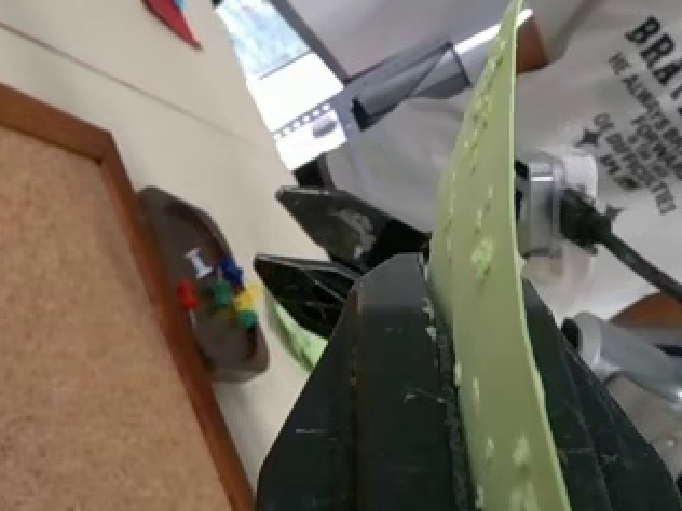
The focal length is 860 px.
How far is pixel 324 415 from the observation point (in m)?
0.069

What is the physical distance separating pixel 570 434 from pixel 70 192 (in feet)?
0.904

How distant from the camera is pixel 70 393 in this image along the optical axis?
25.0 cm

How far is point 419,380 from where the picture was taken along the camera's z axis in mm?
70

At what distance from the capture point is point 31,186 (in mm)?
287

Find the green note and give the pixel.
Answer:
[490,348]

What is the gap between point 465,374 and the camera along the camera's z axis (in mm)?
72

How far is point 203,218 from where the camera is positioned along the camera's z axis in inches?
16.40

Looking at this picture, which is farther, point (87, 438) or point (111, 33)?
point (111, 33)

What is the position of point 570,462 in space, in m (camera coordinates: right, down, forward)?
(0.017, 0.016, 0.064)

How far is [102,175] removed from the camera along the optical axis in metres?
0.346

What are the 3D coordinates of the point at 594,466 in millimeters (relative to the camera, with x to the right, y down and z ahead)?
(19, 16, 65)

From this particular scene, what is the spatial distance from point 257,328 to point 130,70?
16.8 centimetres

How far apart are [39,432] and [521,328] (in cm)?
19.2

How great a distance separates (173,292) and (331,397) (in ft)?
0.951

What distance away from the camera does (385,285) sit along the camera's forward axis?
0.270ft

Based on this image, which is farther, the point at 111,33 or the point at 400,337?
the point at 111,33

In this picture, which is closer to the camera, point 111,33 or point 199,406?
point 199,406
